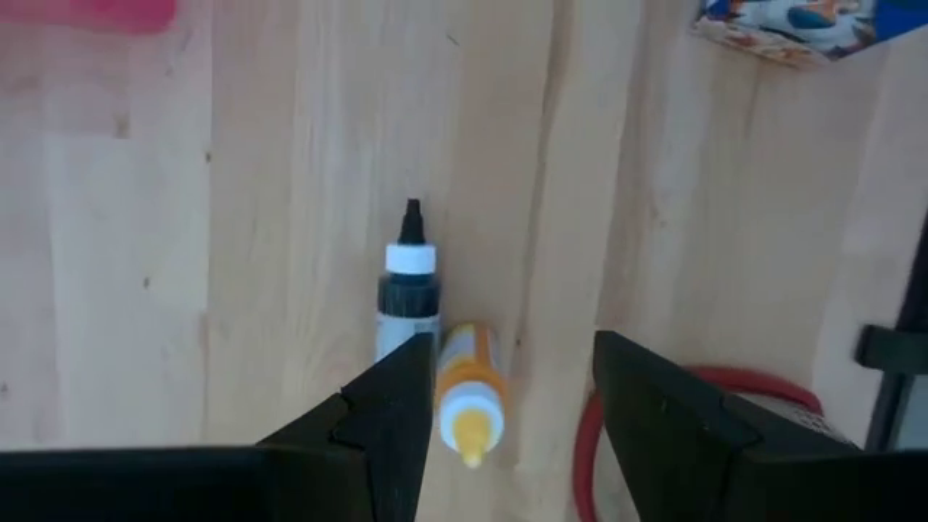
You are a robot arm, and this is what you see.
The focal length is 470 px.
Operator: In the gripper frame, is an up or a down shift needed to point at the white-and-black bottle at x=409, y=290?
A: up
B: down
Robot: B: down
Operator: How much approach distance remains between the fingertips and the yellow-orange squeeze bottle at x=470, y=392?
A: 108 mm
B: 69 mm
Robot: B: 69 mm
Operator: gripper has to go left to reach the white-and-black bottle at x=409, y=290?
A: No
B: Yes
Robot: B: Yes
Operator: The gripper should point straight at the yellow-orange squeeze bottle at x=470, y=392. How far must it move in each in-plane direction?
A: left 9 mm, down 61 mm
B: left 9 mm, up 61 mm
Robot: A: left 9 mm, down 61 mm
